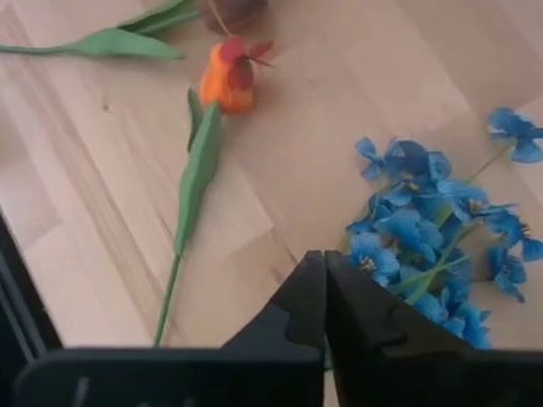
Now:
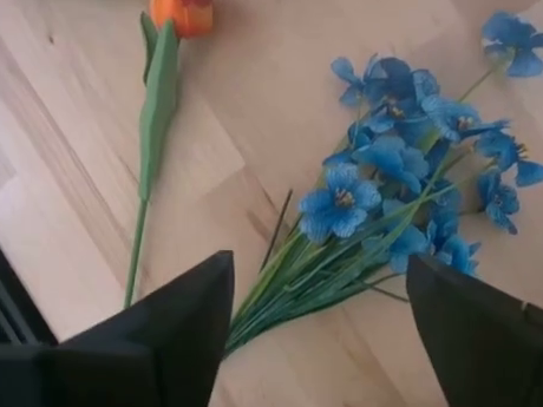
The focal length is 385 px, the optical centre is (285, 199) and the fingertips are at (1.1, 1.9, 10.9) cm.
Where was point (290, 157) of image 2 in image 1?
[315, 220]
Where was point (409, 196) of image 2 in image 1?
[424, 264]
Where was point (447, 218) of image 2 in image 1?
[460, 286]
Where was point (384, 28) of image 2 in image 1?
[402, 114]
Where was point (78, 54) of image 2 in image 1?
[129, 121]
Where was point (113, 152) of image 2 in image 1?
[153, 209]
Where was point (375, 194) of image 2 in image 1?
[395, 261]
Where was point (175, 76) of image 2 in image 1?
[215, 147]
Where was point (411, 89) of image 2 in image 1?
[426, 167]
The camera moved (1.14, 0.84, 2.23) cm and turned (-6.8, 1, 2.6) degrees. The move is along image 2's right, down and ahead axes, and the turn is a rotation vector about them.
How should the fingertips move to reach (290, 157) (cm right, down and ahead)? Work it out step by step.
Match in image 1: (315, 220)
Lens distortion: small
With the camera's turn undone = (315, 220) rotated by (6.8, -1, -2.6) degrees = (308, 173)
Disparity in x = 308 - 290 = 18 px
Pixels from centre = 308 - 285 = 23 px
Depth = (focal length * move right - pixels from centre * move ahead) / disparity = (385 * 1.14 - 23 * 2.23) / 18 = (438.9 - 51.29) / 18 = 387.61 / 18 = 21.5 cm
Right of the camera = (x - centre x) * depth / focal length = (290 - 285) * 21.5 / 385 = 0.3 cm
Down from the camera = (y - centre y) * depth / focal length = (157 - 199) * 21.5 / 385 = -2.3 cm
Offset = (right, down, depth) - fingertips = (0.3, -2.3, 21.5) - (1.1, 1.9, 10.9) = (-0.8, -4.2, 10.6) cm
Between the fingers? no
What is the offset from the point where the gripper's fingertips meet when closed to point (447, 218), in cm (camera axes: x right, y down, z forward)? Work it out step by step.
Match in image 1: (460, 286)
Lens distortion: small
With the camera's turn undone = (460, 286) rotated by (6.8, -1, -2.6) degrees = (452, 231)
Disparity in y = 231 - 218 = 13 px
Pixels from centre = 231 - 199 = 32 px
Depth = (focal length * move down - pixels from centre * move ahead) / disparity = (385 * 0.84 - 32 * 2.23) / 13 = (323.4 - 71.36) / 13 = 252.04 / 13 = 19.4 cm
Right of the camera = (x - centre x) * depth / focal length = (447 - 285) * 19.4 / 385 = 8.2 cm
Down from the camera = (y - centre y) * depth / focal length = (218 - 199) * 19.4 / 385 = 1.0 cm
Offset = (right, down, depth) - fingertips = (8.2, 1.0, 19.4) - (1.1, 1.9, 10.9) = (7.1, -0.9, 8.5) cm
Between the fingers? no
